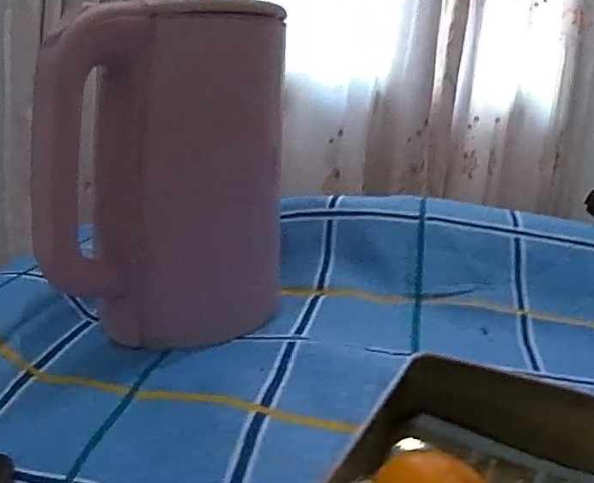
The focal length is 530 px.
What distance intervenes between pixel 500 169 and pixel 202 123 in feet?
5.775

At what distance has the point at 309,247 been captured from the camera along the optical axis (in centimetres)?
43.9

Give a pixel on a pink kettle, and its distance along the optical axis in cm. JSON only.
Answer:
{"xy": [158, 169], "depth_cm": 30.1}

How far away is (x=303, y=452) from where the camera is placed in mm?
226

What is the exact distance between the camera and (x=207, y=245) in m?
0.322

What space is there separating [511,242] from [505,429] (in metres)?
0.215

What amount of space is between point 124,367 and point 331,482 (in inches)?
7.42

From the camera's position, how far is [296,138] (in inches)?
48.54

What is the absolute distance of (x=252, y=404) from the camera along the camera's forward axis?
10.37 inches

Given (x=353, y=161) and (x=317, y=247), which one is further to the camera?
(x=353, y=161)

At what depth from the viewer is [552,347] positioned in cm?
32.5

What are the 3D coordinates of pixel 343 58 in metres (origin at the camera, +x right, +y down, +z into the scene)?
(0.092, -0.450, 1.237)

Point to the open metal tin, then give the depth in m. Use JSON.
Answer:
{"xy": [557, 405], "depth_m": 0.202}

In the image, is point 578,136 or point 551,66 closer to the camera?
point 551,66

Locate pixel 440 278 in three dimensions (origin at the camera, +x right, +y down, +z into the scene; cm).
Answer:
(11.0, 2.7, 39.4)

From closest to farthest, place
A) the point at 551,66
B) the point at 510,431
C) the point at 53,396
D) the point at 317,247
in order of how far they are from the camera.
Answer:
1. the point at 510,431
2. the point at 53,396
3. the point at 317,247
4. the point at 551,66

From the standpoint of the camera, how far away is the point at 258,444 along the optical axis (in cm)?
23.1

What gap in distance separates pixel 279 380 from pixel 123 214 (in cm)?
13.7

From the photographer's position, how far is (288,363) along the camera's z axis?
0.305 metres
